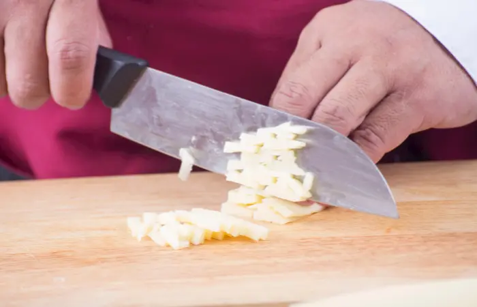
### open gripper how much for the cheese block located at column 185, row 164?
approx. 0.8 cm

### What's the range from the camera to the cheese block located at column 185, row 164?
approx. 56.5 cm

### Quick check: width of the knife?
approx. 4.8 cm

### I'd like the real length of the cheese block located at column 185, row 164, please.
approx. 2.0 cm

